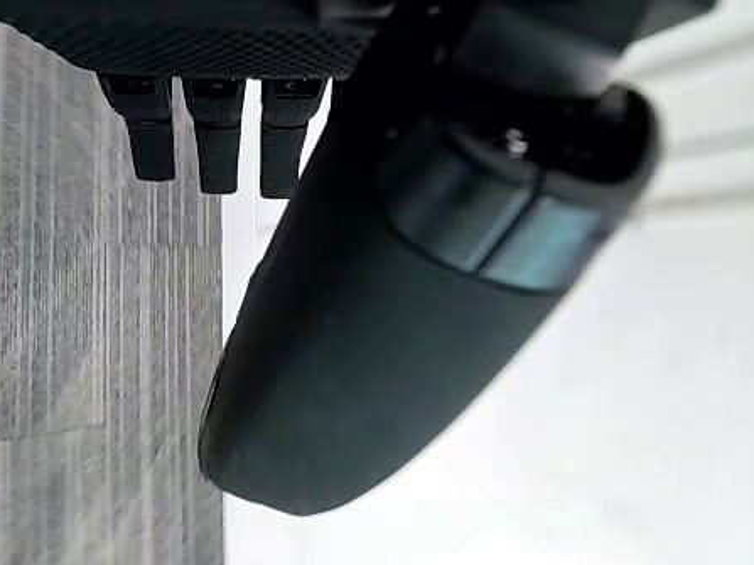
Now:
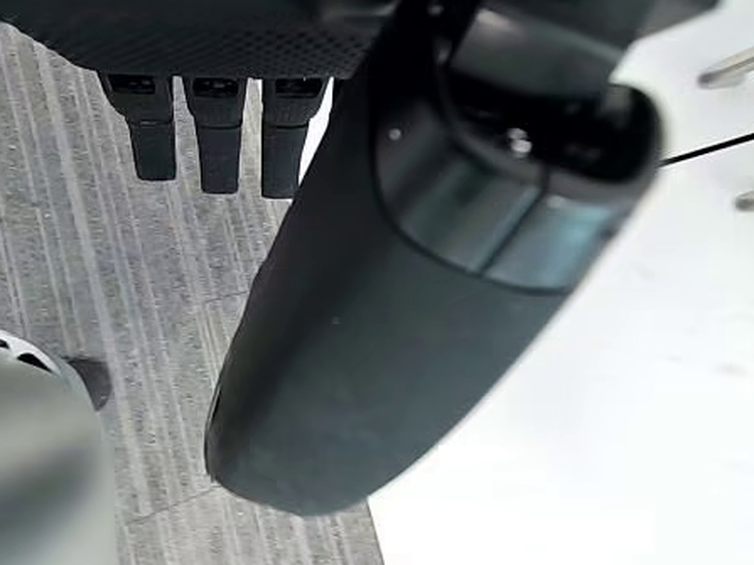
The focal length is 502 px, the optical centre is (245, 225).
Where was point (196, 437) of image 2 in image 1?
[61, 375]
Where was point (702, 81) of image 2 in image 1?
hidden
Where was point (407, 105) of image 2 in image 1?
on the gripper
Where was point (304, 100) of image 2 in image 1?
on the gripper
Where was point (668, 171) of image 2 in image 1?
hidden
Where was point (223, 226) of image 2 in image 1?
hidden
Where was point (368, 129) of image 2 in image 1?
on the gripper
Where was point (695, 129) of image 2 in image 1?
hidden
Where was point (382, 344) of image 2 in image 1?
on the gripper
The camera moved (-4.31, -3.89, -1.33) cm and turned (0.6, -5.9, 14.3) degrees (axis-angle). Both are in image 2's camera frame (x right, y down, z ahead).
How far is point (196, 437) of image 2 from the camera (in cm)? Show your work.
In image 1: (61, 375)
Lens distortion: small
With the camera's turn undone = (61, 375) rotated by (-0.6, 5.9, -14.3) degrees = (158, 410)
Parallax in x = 158 - 196 = -38 px
Pixels from centre = 158 - 245 = -87 px
Depth = (focal length * move right - pixels from centre * move ahead) / parallax = (502 * (-4.31) - (-87) * (-1.33)) / (-38) = (-2163.62 - 115.71) / (-38) = -2279.33 / (-38) = 60.0 cm
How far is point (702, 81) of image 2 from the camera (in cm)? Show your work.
In image 1: hidden, so can't triangulate
Estimated depth ~ 25.8 cm
